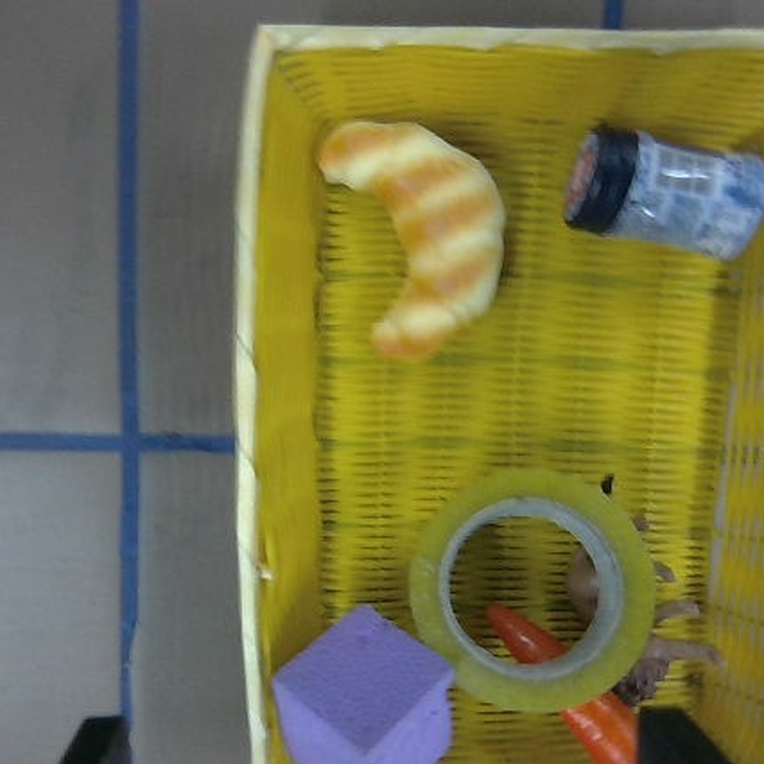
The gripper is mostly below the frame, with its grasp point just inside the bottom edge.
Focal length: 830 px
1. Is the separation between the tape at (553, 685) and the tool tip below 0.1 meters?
Nope.
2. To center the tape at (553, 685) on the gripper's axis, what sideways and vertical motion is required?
Right 0.093 meters, then down 0.078 meters.
